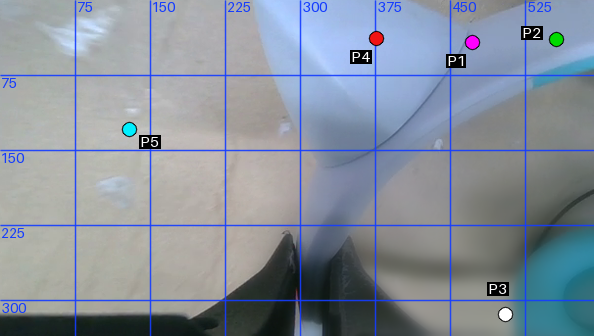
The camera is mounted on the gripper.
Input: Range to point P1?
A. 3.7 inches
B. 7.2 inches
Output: A.
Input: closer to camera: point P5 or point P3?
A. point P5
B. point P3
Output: A.
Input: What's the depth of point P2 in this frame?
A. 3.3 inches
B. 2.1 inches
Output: A.
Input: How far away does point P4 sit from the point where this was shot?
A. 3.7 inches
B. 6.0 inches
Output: A.
